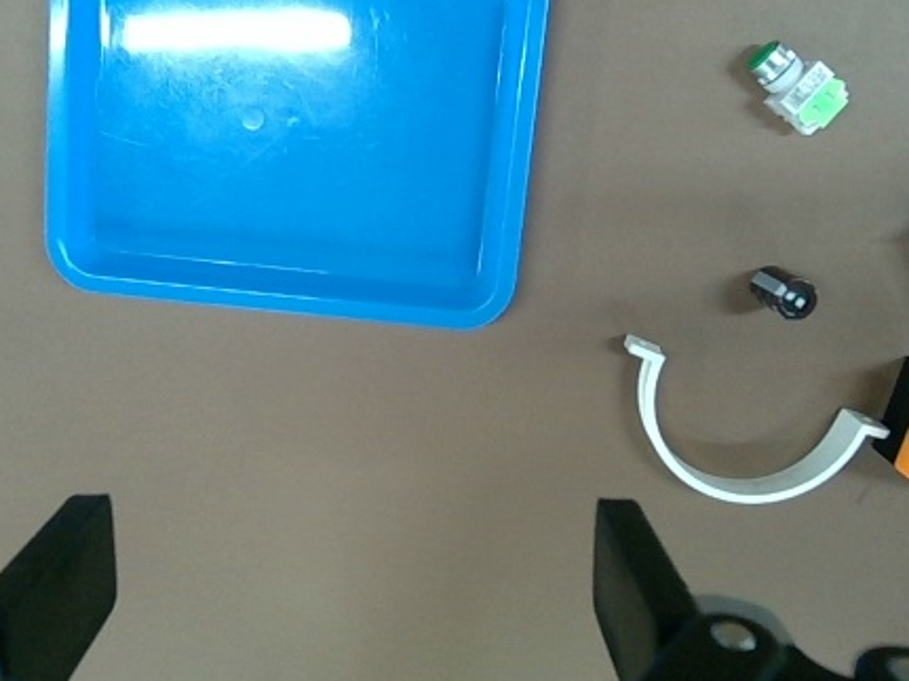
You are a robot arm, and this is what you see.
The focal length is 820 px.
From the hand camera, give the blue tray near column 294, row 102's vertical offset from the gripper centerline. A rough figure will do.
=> 12 cm up.
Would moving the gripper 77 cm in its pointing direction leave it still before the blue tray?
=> No.
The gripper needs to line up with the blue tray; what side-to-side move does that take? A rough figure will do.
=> 7 cm to the left.
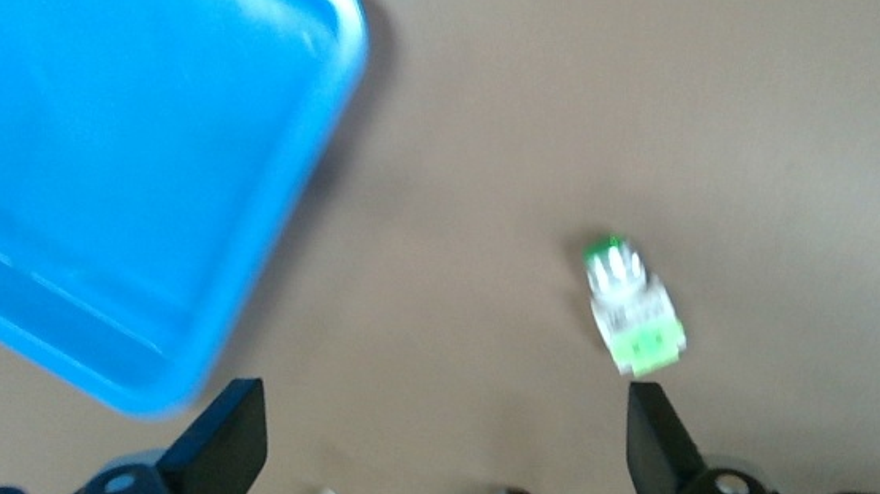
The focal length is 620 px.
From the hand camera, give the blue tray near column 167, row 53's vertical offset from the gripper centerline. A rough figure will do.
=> 12 cm up.
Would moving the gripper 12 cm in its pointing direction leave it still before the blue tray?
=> Yes.
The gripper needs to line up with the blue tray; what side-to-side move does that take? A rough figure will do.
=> 16 cm to the left.
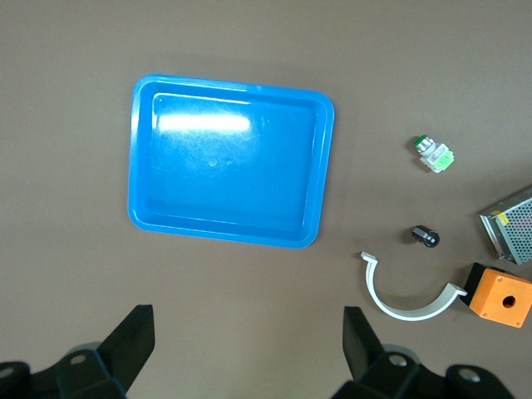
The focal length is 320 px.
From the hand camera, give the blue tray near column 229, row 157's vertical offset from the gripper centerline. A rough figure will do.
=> 11 cm up.
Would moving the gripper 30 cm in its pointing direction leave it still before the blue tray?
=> Yes.
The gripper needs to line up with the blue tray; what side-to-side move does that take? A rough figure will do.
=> 6 cm to the left.
